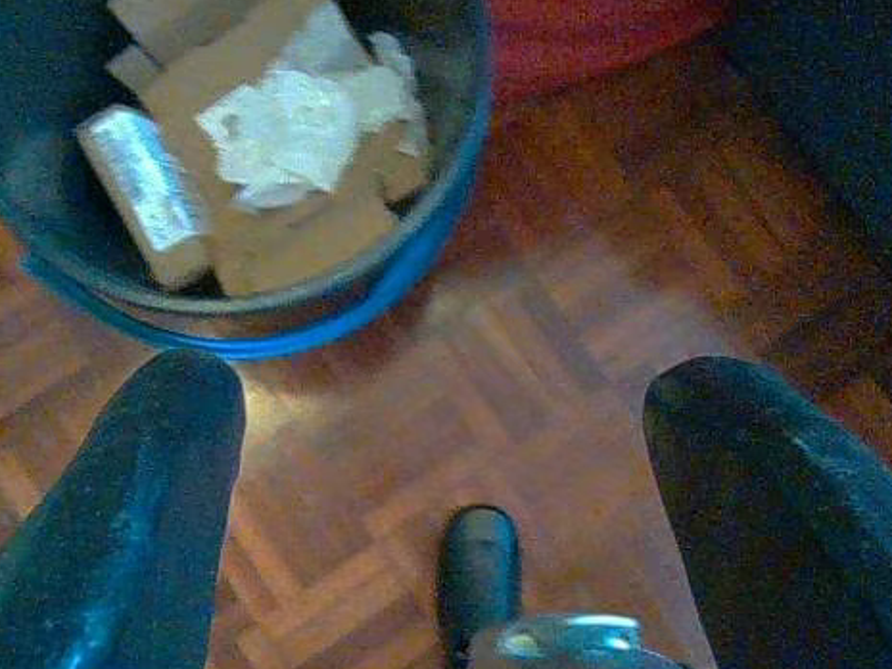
<question>Report x, y, z in m for the small wrapped roll, relative to the camera, with axes x right, y down, z forward.</question>
<answer>(-0.161, -0.118, 0.516)</answer>
